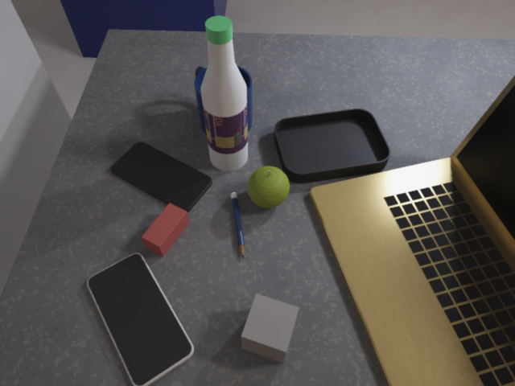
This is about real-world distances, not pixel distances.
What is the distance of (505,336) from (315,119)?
402 mm

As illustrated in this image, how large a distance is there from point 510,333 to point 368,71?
0.50m

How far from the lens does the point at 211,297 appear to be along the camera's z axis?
518 millimetres

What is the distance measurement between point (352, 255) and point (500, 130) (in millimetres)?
258

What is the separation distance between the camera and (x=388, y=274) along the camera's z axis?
0.52 m

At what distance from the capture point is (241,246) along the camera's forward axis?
21.69 inches

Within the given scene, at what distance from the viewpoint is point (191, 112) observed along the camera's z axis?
27.74 inches

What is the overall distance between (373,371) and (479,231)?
0.807 feet

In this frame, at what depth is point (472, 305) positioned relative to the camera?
1.648 feet

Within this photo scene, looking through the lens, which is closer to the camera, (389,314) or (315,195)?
(389,314)

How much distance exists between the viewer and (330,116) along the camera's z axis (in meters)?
0.68

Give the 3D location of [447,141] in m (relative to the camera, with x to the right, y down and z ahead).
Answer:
(0.311, -0.085, 0.672)

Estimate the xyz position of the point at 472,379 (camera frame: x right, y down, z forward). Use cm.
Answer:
(23.8, 20.6, 45.4)

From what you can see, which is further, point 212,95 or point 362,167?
point 362,167

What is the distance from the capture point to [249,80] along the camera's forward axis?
62.8cm

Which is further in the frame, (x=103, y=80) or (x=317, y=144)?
(x=103, y=80)

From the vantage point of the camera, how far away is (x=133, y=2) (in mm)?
1541

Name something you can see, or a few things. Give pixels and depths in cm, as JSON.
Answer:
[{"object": "phone", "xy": [139, 320], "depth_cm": 49.3}, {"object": "bottle", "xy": [224, 99], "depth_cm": 51.6}]
